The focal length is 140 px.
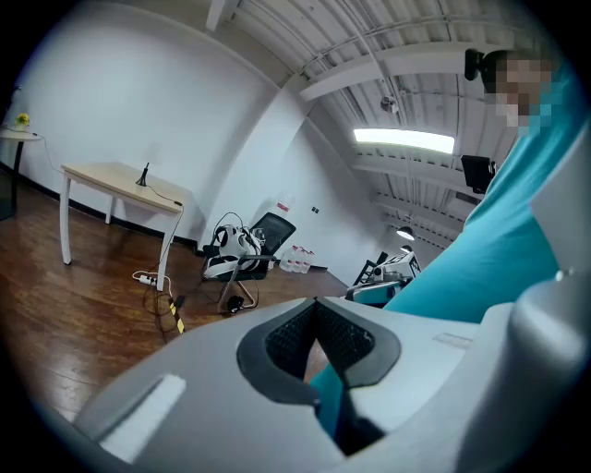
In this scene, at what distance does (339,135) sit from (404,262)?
3.94 m

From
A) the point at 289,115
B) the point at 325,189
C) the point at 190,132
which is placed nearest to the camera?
the point at 190,132

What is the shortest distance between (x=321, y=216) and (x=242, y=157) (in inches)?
94.88

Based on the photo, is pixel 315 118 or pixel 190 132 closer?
pixel 190 132

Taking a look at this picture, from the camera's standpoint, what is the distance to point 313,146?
2938 mm

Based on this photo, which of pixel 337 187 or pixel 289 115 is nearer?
pixel 289 115

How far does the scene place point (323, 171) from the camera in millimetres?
3316

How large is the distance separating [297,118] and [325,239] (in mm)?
3097

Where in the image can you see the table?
(111, 178)

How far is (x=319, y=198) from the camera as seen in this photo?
3.47 metres

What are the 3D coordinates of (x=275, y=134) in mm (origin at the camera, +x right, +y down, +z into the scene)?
(-393, -1732, 2148)

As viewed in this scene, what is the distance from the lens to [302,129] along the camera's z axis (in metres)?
2.65

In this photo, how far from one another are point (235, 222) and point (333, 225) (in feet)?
9.24

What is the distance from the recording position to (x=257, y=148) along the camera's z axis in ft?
6.73

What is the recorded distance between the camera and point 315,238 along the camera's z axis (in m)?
3.75

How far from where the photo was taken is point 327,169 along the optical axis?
3372 mm

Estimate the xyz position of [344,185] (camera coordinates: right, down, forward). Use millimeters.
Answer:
(1390, -1402, 3899)

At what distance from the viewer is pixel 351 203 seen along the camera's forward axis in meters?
4.28
